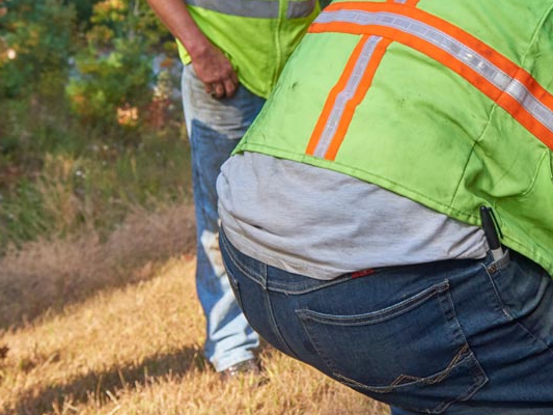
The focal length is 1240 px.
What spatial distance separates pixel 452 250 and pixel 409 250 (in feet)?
0.23

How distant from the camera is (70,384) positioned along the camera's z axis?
4922 millimetres

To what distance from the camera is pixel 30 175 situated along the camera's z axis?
10.8m

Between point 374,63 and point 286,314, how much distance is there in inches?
18.4

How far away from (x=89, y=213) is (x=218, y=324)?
463 centimetres

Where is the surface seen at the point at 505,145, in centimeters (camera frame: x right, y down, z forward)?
(37, -10, 199)

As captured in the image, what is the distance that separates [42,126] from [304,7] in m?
7.79

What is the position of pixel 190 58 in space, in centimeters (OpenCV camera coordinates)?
(-29, -53, 449)

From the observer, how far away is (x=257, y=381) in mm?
4477

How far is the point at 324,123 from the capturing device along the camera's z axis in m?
2.07

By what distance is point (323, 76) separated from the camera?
211 centimetres

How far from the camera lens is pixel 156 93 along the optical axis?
12.9 meters

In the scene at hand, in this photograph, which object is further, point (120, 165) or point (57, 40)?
point (57, 40)

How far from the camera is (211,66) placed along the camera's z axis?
444 cm

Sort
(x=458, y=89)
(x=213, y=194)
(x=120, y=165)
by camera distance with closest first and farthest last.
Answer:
(x=458, y=89) → (x=213, y=194) → (x=120, y=165)

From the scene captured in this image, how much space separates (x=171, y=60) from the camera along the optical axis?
1313 cm

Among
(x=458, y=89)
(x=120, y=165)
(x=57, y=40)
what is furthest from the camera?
(x=57, y=40)

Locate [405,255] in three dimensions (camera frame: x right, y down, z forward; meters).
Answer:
(0.21, 0.08, 1.99)

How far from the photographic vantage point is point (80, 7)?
19.5 metres

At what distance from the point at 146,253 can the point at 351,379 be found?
230 inches

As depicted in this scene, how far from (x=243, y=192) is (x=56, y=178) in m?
8.05

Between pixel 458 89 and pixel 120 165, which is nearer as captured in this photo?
pixel 458 89

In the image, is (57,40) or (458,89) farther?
(57,40)
